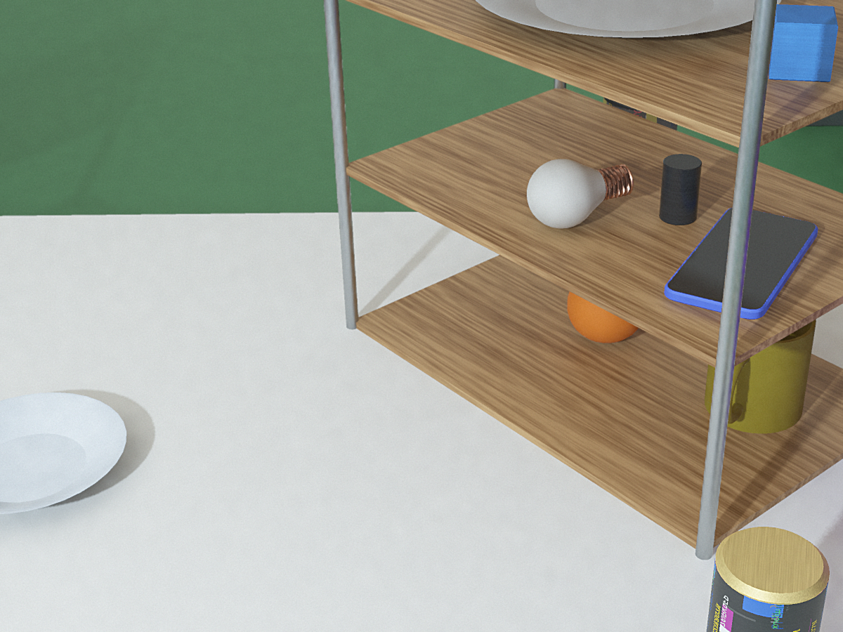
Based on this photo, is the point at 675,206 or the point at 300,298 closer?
the point at 675,206

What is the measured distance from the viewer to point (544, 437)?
3.503 ft

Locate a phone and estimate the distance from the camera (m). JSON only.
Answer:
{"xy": [763, 265], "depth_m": 0.958}

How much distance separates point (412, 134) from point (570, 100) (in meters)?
2.514

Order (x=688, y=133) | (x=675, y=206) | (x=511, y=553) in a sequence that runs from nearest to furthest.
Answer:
(x=511, y=553) < (x=675, y=206) < (x=688, y=133)

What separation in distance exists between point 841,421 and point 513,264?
37.8 centimetres

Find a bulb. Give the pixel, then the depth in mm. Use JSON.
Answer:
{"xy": [574, 190], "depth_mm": 1000}

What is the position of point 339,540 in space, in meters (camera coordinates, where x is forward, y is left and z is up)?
(0.977, 0.062, -0.169)

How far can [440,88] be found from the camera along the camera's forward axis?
4.045 m

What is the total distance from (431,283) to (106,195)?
7.676 feet

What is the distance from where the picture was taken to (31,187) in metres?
3.520

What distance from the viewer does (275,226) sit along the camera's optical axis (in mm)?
1418

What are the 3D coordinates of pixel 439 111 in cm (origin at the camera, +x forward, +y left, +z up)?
(389.1, -5.4, 61.4)

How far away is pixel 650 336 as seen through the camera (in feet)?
3.918

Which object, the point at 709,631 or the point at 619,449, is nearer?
the point at 709,631

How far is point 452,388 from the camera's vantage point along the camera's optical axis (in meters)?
1.138

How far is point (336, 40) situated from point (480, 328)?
0.302 m

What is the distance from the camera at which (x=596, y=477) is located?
40.18 inches

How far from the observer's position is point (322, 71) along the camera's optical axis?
4199 millimetres
